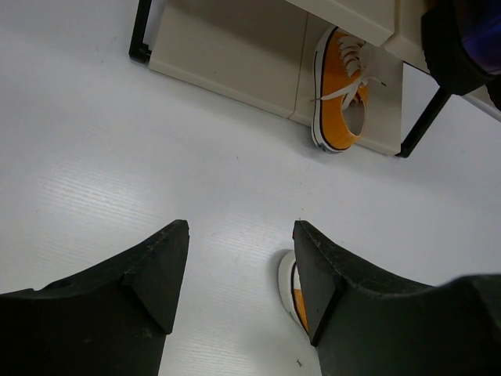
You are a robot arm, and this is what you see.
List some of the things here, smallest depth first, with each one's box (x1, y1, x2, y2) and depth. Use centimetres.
- orange sneaker: [278, 251, 308, 334]; 45.1 cm
- beige shoe rack: [149, 0, 436, 155]; 48.1 cm
- orange sneaker: [312, 27, 380, 154]; 48.3 cm

